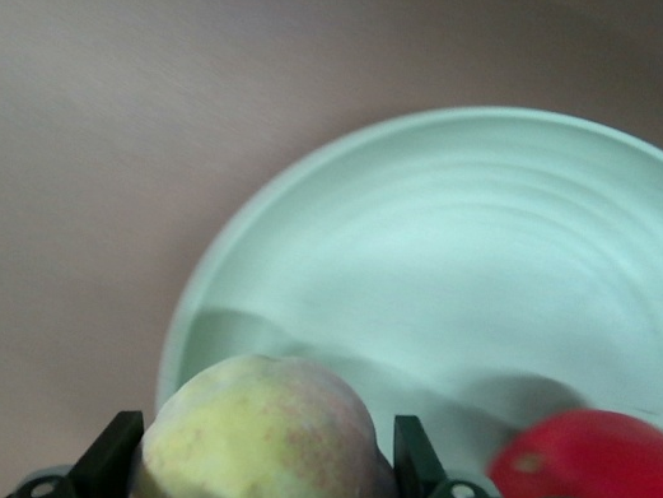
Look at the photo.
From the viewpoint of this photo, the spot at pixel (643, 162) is 17cm away.
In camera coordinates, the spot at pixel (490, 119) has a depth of 16cm.
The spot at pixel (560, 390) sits 20cm from the camera.
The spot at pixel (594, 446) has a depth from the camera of 16cm.
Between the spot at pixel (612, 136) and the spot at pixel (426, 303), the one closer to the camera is the spot at pixel (612, 136).
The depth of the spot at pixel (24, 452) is 21cm.
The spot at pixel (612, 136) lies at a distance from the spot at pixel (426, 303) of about 8cm.
